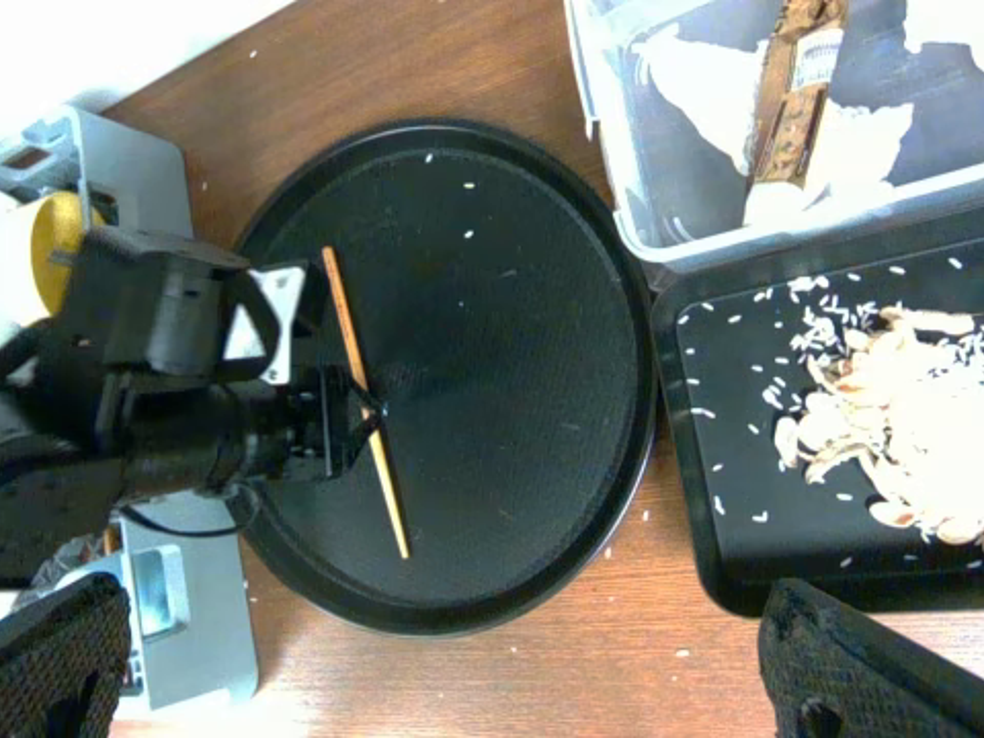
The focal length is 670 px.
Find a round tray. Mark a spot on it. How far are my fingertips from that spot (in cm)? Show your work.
Where the fingertips would meet: pixel (439, 612), depth ≈ 9.5 cm
Round tray: pixel (490, 275), depth ≈ 45.9 cm
Forward = object depth − fingertip depth = 45.9 − 9.5 = 36.4 cm
Right of the fingertips ≈ 3.4 cm
Down from the fingertips ≈ -9.8 cm
Straight-line distance = √(forward² + right² + down²) = √(36.4² + 3.4² + (-9.8)²) = 37.8 cm
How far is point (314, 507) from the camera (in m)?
0.514
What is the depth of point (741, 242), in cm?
32.0
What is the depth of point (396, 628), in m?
0.460
